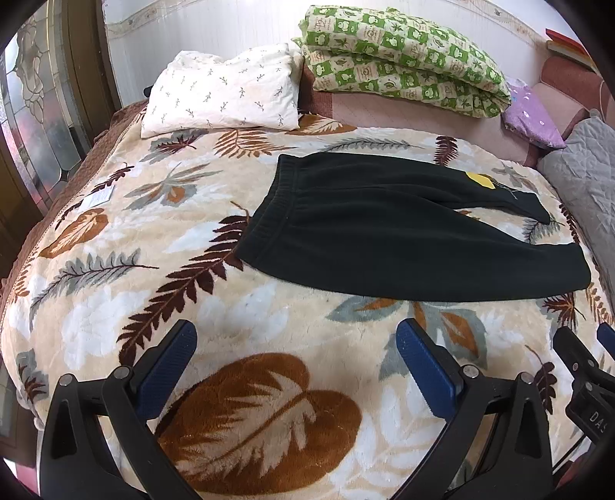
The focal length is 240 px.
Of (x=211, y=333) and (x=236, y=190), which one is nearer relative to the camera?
(x=211, y=333)

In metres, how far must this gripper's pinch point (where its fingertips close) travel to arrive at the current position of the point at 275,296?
0.076

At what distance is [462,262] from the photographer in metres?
0.215

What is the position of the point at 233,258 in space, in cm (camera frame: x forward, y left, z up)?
(23.1, 6.3, -0.6)

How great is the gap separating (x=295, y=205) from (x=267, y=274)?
9.2cm

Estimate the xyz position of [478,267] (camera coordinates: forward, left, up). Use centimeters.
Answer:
(21.1, -20.8, -1.7)

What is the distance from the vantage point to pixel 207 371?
153mm

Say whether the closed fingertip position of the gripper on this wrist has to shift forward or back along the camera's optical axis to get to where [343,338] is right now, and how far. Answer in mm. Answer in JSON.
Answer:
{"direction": "forward", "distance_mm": 46}

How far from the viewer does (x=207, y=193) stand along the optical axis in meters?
0.310

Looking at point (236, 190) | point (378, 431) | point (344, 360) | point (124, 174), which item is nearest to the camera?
point (378, 431)

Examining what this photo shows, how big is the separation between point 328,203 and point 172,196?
0.228 m

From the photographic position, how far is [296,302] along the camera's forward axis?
200 mm

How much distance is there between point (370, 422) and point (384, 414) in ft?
0.040

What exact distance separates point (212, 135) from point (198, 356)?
46.1cm

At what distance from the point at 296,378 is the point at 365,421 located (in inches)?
2.39

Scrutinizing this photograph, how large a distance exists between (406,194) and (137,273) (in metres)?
0.331

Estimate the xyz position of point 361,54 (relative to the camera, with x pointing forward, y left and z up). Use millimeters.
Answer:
(362, -140, 423)

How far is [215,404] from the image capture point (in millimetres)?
137

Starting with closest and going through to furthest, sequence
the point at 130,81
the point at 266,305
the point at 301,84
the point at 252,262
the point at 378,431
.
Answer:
1. the point at 378,431
2. the point at 266,305
3. the point at 252,262
4. the point at 301,84
5. the point at 130,81

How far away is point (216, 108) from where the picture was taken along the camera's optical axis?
0.415 m

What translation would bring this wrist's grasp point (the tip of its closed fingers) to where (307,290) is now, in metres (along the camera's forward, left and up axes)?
(0.078, -0.010, 0.000)

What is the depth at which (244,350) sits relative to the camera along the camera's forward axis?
16.8 centimetres

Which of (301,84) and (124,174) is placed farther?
(301,84)

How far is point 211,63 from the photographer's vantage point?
454 mm

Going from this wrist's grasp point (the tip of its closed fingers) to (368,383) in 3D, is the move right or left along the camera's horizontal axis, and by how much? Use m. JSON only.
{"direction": "right", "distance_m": 0.054}

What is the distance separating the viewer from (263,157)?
1.261 ft

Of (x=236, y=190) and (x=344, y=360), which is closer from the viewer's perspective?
(x=344, y=360)
